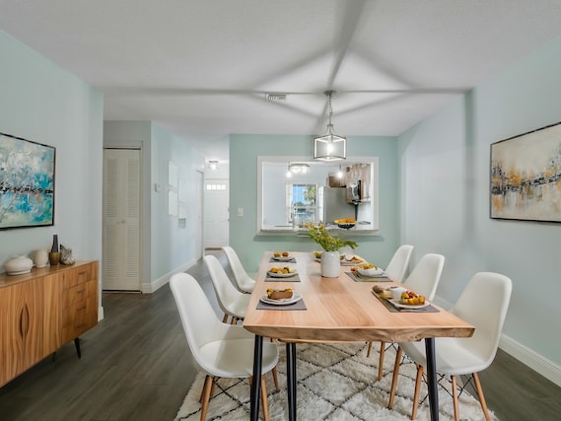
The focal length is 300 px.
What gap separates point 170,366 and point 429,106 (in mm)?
3819

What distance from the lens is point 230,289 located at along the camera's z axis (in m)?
2.64

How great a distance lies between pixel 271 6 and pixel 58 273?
233cm

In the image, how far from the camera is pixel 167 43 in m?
2.29

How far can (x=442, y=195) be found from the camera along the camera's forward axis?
144 inches

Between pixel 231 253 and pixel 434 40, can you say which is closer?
pixel 434 40

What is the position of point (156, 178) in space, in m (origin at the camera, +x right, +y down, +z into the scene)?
(-1.86, -0.47, 4.56)

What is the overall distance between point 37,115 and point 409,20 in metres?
2.91

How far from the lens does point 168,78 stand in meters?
2.88

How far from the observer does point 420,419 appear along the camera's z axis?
1.72m

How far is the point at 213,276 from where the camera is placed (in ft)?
7.76

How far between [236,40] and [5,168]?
1.89 m

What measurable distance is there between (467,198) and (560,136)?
1.15 m

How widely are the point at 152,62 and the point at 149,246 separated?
8.76 feet

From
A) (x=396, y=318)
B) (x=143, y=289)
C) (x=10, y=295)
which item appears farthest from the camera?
(x=143, y=289)

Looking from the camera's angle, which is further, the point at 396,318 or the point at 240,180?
the point at 240,180

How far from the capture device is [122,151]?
4426 millimetres

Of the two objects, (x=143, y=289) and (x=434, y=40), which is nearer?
(x=434, y=40)

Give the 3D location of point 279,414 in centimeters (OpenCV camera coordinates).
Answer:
(0, 119, 177)

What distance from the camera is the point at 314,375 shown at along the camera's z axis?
219cm

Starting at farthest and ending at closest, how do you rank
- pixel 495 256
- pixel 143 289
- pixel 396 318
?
pixel 143 289 → pixel 495 256 → pixel 396 318

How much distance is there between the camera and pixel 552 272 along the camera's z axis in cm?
219

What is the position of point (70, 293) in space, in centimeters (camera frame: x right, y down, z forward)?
(-160, 63, 233)
